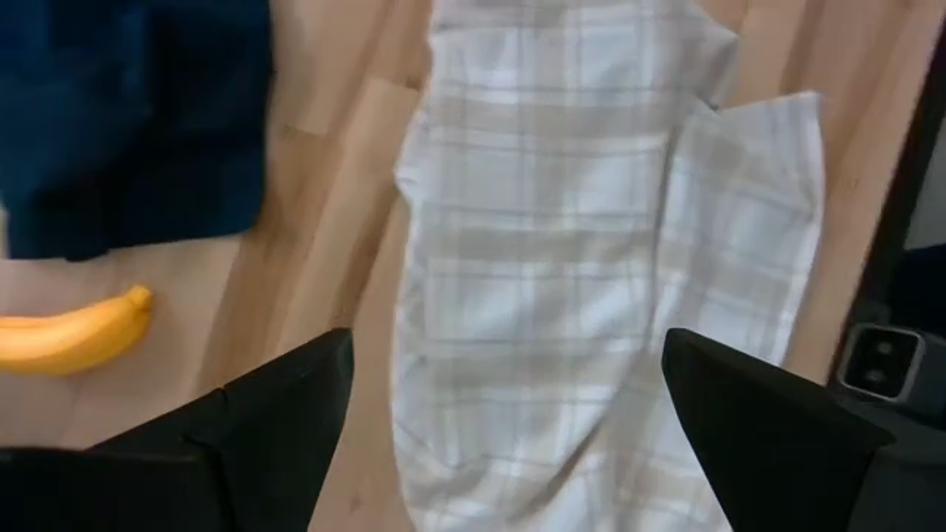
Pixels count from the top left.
| the banana at 74,328 side-to-side offset | 24.9 centimeters to the left |
| fingertip plane to the banana at 74,328 | 15.5 centimeters |
